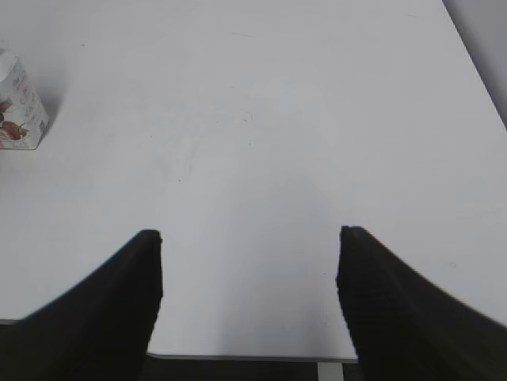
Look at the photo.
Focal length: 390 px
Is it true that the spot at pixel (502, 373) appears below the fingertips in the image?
yes

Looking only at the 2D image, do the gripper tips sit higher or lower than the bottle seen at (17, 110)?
lower

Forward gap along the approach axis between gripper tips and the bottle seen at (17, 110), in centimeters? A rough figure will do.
30 centimeters

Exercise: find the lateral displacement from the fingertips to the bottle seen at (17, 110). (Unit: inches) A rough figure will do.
left: 9 inches

